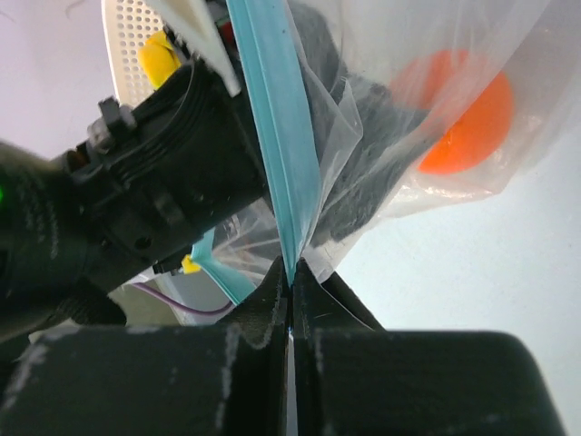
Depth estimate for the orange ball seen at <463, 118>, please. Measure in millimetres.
249 mm
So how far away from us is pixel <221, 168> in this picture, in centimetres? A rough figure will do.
15 cm
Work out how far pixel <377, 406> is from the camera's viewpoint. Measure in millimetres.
30 mm
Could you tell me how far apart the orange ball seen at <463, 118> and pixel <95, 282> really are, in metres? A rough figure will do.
0.25 m
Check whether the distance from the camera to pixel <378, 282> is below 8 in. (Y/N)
N
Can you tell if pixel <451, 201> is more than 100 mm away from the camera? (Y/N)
Y
